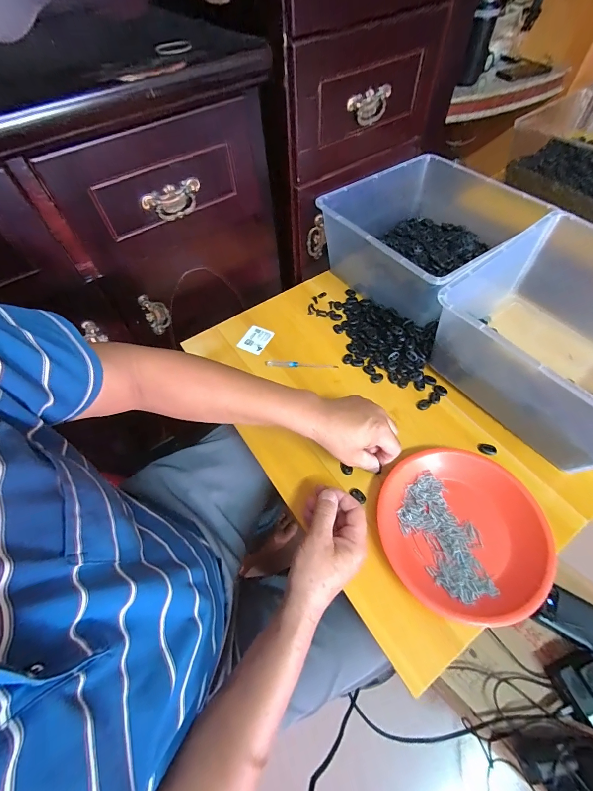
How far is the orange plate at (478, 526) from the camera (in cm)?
40.4
